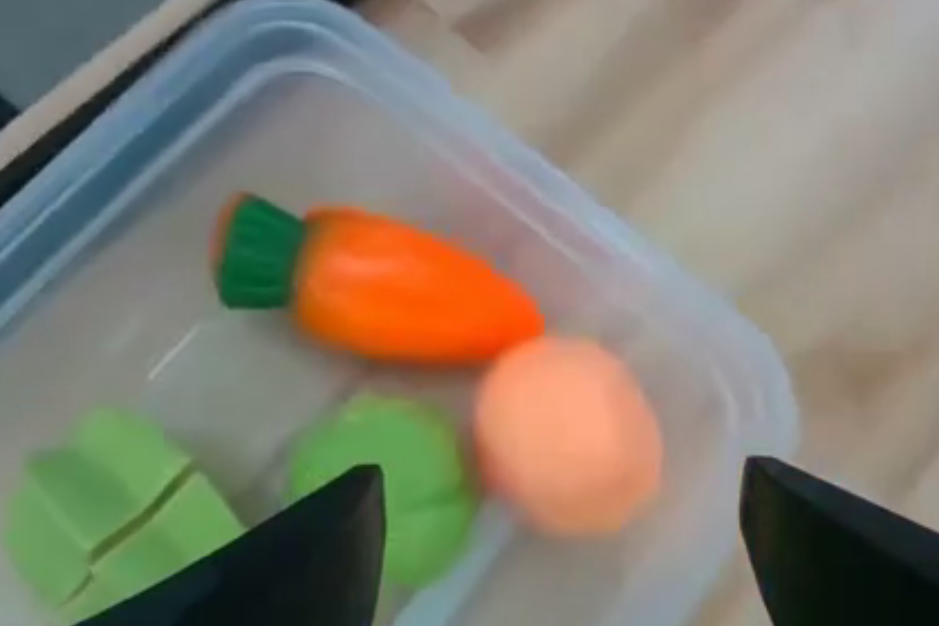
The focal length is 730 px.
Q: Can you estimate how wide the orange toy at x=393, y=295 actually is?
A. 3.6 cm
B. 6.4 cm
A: A
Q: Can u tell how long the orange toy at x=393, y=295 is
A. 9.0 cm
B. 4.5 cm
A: A
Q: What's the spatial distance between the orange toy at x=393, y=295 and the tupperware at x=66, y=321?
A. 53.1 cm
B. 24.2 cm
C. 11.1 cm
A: C
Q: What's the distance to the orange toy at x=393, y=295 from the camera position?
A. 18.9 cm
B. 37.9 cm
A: A
